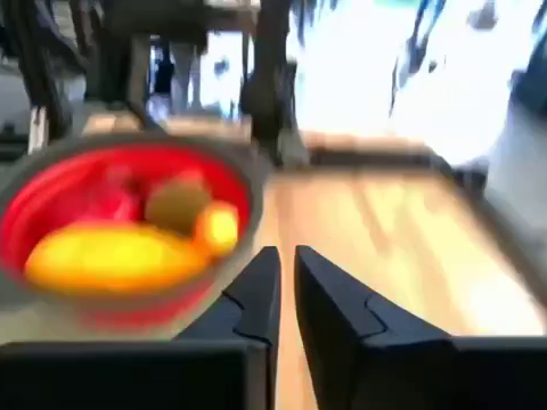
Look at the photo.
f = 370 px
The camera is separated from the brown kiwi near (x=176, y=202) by 27.8 centimetres.
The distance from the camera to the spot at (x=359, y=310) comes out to 6.9 centimetres.
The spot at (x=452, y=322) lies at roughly 48.2 centimetres from the camera.
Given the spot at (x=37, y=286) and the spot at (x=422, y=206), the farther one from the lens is the spot at (x=422, y=206).
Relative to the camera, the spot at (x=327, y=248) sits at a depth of 55.6 centimetres.
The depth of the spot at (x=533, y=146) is 283.4 centimetres.
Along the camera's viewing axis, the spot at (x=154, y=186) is 32.1 centimetres out.
